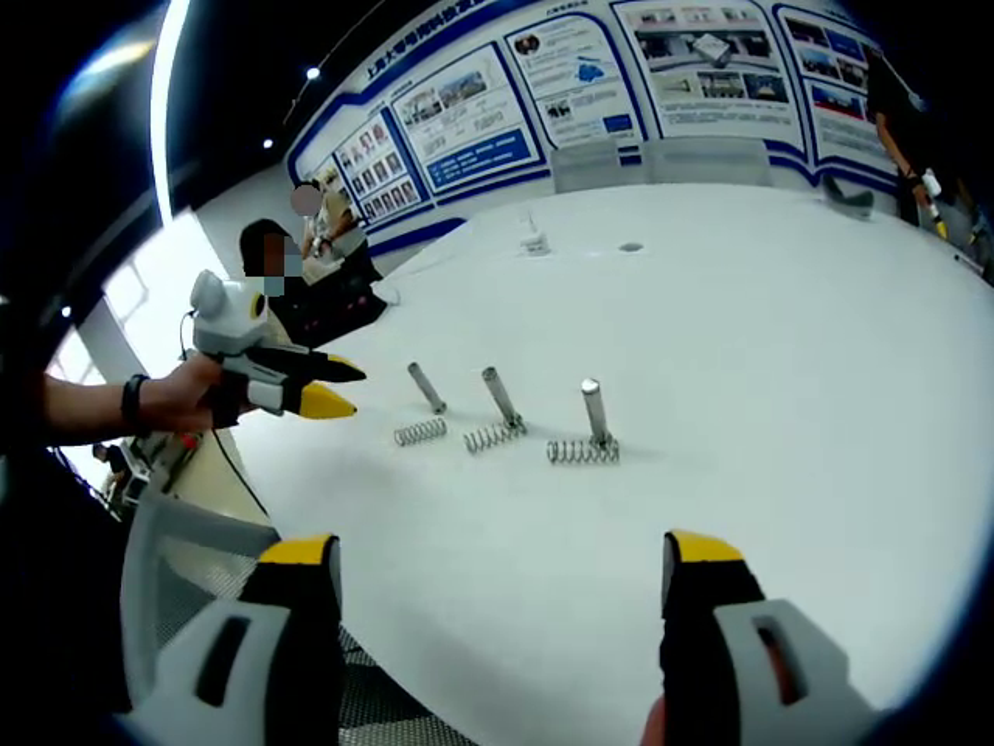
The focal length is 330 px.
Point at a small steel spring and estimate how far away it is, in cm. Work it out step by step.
Pixel: (488, 435)
Edge pixels: (467, 444), (524, 424)
Size in the image = √((524 - 467)² + (444 - 424)²) = 60 px
Actual size ≈ 5.2 cm
Distance from the camera = focal length × actual size / size in the image = 330 × 5.2 / 60 = 28.6 cm
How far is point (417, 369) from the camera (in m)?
0.292
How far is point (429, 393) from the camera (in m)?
0.309
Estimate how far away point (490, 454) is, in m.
0.261
